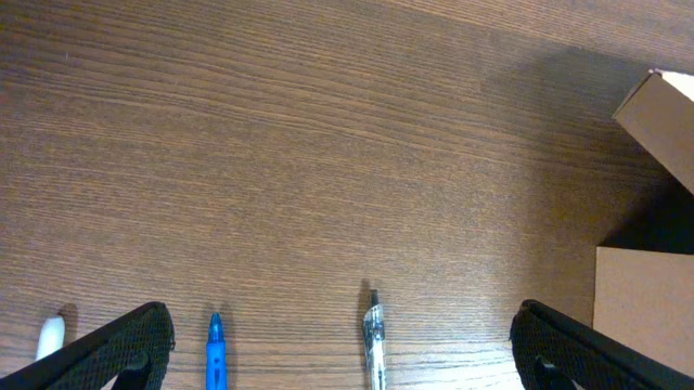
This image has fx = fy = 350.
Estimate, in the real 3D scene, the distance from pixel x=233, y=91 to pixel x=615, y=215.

31.3 cm

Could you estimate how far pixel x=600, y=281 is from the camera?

26.9 cm

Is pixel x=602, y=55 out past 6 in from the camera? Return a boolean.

True

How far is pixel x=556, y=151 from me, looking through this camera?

28.0 cm

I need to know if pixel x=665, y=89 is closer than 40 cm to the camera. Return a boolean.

True

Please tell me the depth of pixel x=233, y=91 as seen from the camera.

23.4 cm

